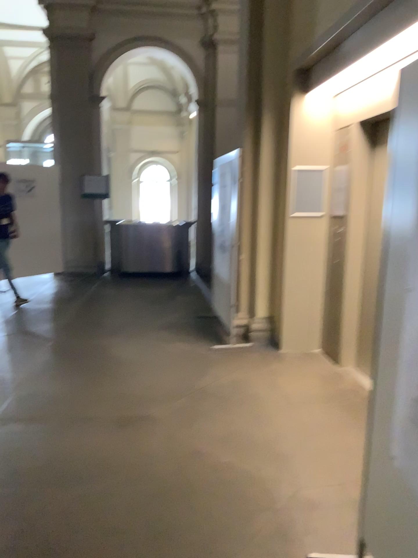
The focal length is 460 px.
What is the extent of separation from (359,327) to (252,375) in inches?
39.7

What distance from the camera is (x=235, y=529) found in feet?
6.90

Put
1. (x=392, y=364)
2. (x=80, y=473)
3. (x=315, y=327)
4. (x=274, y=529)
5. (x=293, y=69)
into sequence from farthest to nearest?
(x=315, y=327) → (x=293, y=69) → (x=80, y=473) → (x=274, y=529) → (x=392, y=364)

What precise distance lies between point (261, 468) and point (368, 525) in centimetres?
82

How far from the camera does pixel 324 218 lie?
173 inches

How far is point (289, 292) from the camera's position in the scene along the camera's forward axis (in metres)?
4.50

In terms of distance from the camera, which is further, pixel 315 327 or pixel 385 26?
pixel 315 327

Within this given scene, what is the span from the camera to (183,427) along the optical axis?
3.01 m

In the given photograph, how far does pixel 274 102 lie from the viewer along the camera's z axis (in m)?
4.59

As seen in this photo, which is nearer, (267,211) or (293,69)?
(293,69)

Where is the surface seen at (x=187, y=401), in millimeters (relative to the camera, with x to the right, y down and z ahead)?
(-166, 907, 3404)

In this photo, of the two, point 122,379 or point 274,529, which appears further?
point 122,379

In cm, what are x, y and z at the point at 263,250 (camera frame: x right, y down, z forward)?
(57, -28, 491)

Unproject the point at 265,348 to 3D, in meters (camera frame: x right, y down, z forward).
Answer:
(0.56, 0.72, 4.65)

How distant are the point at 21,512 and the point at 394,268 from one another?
2000mm

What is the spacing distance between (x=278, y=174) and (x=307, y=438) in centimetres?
270

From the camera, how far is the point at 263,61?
462 centimetres

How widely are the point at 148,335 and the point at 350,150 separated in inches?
107

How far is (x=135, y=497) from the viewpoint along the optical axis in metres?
2.32

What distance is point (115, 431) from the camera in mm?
2941

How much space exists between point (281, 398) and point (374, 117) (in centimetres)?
226

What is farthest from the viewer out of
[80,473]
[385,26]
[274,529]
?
[385,26]

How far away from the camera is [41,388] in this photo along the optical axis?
11.7ft
